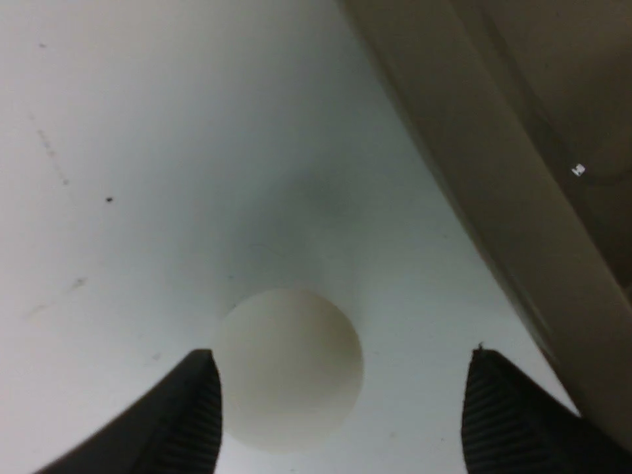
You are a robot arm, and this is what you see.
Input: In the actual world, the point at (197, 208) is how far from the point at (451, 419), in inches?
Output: Approx. 3.8in
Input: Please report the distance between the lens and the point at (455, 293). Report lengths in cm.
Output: Approx. 17.7cm
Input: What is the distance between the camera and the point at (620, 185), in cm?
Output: Approx. 17.4cm
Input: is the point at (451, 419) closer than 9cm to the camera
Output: No
